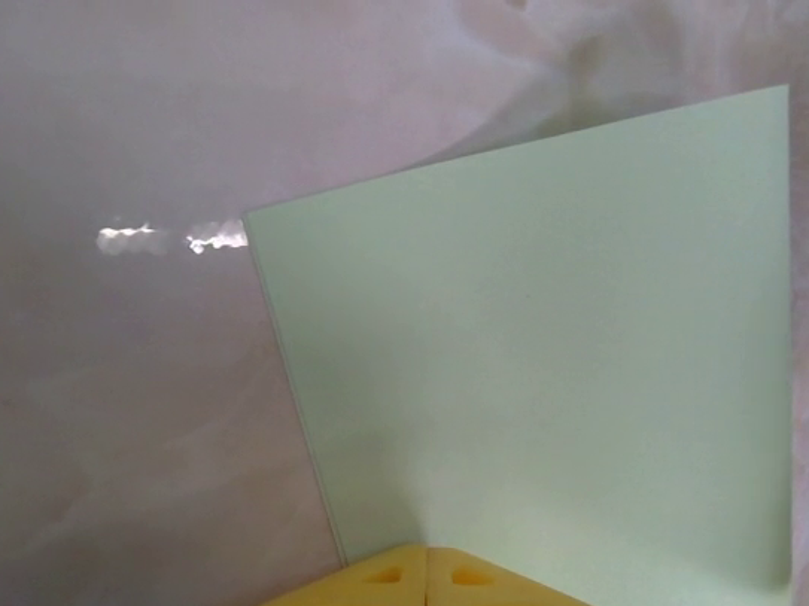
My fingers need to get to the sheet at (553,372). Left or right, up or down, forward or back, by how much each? Right: 2.0cm; up: 2.9cm; forward: 1.6cm
